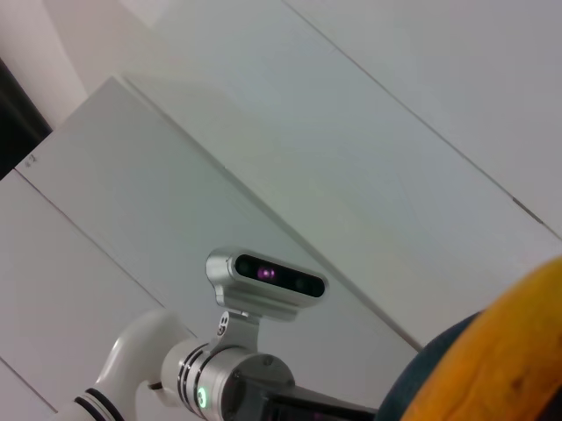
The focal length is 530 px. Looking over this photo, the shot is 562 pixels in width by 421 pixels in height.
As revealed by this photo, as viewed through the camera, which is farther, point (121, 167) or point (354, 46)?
point (121, 167)

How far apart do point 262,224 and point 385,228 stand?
51.0 centimetres

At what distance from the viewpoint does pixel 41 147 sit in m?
1.373

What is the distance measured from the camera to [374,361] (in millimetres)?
1328

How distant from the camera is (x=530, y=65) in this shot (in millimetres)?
437

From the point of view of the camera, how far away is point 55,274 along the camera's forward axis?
52.73 inches

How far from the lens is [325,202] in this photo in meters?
1.011

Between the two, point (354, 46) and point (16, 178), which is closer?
point (354, 46)

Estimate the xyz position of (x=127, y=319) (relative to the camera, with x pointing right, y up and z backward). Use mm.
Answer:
(-398, -269, -1336)

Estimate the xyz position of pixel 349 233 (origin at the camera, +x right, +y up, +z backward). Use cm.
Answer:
(12.5, -4.3, -105.5)

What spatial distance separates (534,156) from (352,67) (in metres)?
0.219

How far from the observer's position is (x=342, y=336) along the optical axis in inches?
52.49

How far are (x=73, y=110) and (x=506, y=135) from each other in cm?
203.6

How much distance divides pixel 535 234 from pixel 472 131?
6.18 inches

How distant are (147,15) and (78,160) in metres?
0.573

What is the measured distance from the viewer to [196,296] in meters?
1.345

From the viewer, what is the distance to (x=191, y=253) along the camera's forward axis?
135.3cm

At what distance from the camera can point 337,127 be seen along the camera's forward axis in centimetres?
74.5

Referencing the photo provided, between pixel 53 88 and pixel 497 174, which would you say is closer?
pixel 497 174

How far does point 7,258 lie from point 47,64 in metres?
0.807

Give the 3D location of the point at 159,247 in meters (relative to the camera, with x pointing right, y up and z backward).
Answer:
(-0.324, -0.090, -1.353)

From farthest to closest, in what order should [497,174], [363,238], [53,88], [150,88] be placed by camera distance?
[53,88] → [150,88] → [363,238] → [497,174]

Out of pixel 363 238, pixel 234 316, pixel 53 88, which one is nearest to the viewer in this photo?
pixel 234 316
